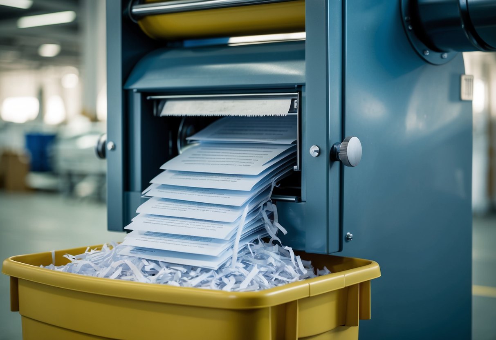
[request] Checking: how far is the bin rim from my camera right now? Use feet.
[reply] 3.6
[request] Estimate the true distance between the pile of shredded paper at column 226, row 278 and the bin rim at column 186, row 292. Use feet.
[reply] 0.4
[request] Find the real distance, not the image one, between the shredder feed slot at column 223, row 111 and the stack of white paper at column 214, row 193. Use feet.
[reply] 0.5
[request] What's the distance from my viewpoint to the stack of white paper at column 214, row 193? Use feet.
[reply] 4.4
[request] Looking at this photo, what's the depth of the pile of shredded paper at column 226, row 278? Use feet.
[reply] 4.0
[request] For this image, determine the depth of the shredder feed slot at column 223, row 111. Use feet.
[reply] 4.6
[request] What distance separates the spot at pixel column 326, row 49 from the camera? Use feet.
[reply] 4.2
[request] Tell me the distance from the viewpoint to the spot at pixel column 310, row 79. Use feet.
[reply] 4.2
